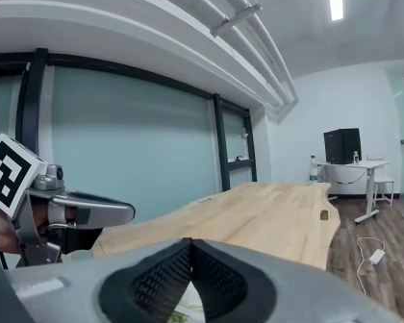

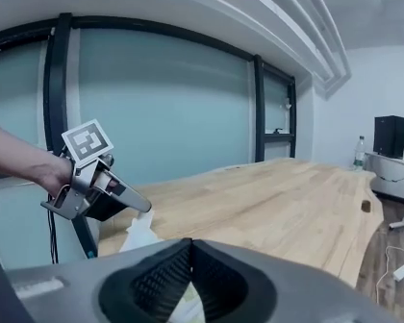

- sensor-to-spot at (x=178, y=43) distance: 983 millimetres
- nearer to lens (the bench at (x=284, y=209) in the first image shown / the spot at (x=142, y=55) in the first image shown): The bench at (x=284, y=209) in the first image shown
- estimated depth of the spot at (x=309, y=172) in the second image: 757 millimetres
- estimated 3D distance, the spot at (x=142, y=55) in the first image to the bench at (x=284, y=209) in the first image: 1302 millimetres
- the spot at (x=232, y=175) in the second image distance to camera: 757 millimetres
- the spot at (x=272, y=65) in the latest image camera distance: 1586 millimetres
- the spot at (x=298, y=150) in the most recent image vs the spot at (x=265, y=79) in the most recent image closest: The spot at (x=265, y=79) in the most recent image
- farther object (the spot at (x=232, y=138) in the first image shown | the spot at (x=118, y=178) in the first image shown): The spot at (x=232, y=138) in the first image shown
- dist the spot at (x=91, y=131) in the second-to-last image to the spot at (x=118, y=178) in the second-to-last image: 370 millimetres
